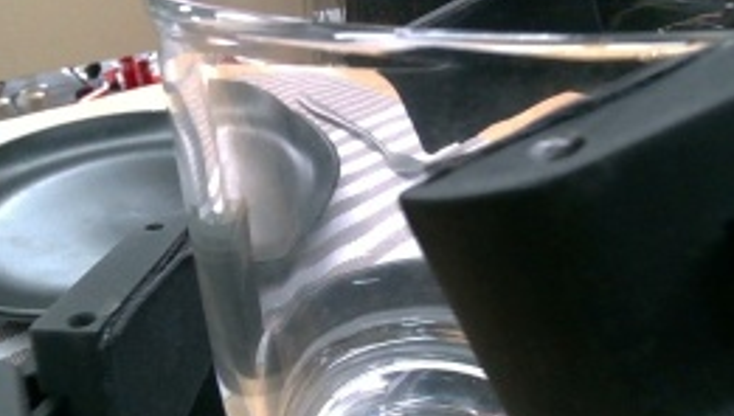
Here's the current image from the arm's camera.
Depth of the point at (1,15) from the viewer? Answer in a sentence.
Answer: From the lens, the point at (1,15) is about 144.3 centimeters away.
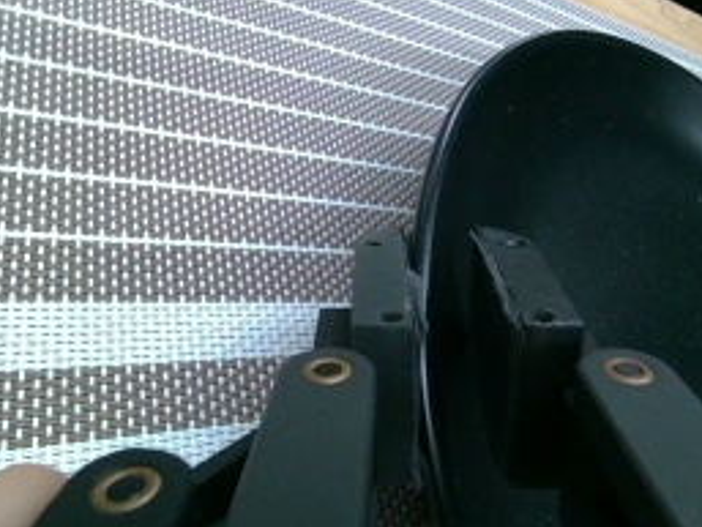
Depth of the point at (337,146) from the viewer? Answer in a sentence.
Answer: From the lens, the point at (337,146) is about 14.7 centimeters away.
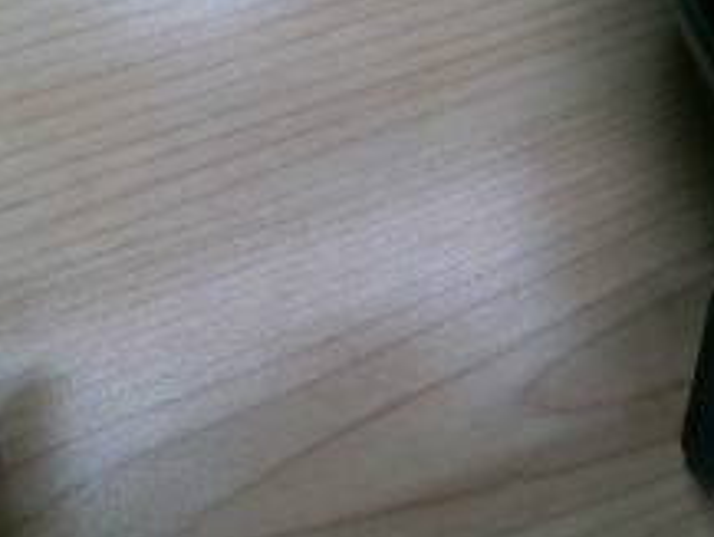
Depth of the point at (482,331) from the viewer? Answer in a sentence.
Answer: From the lens, the point at (482,331) is about 10.7 centimeters away.
